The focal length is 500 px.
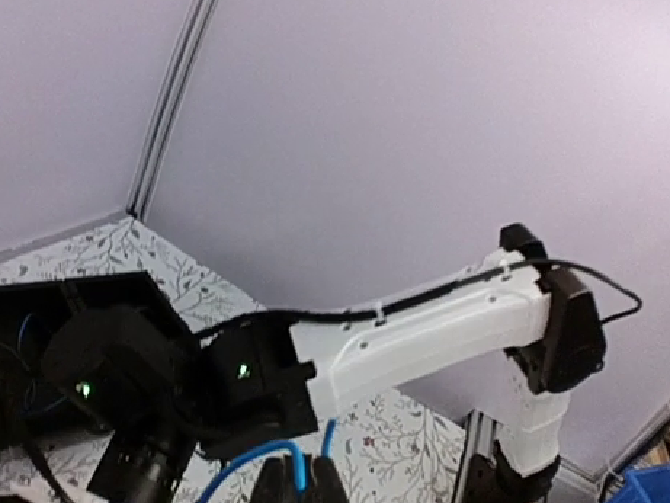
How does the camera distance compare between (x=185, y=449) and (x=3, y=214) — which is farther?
(x=3, y=214)

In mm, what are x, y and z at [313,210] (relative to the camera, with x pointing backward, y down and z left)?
(-812, -68, 36)

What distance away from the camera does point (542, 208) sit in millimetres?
688

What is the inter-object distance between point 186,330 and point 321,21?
50.0cm

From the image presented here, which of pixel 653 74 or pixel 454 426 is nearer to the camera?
pixel 653 74

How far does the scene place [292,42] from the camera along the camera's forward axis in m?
0.737

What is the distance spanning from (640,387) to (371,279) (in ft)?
1.644

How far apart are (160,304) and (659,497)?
0.866 metres

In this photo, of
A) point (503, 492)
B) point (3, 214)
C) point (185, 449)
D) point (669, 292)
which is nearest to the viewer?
point (185, 449)

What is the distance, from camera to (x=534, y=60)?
63.0 centimetres

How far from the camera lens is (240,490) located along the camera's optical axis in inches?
19.60

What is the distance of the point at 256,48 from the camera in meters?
0.760

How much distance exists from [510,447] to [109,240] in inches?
26.62

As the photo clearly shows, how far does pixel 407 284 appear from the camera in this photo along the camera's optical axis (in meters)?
0.795

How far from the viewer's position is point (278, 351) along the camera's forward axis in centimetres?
31.7

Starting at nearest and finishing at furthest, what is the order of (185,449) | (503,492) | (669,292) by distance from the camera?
(185,449), (503,492), (669,292)

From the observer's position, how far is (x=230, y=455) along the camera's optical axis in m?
0.292

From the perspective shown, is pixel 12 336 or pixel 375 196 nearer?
pixel 12 336

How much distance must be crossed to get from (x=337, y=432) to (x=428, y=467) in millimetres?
142

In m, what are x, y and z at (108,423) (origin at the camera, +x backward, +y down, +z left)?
(-0.270, 0.108, 0.137)

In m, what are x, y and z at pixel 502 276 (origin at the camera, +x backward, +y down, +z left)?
(-0.339, 0.019, -0.119)

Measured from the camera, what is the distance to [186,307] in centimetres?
72.3

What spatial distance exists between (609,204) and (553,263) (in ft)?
1.273
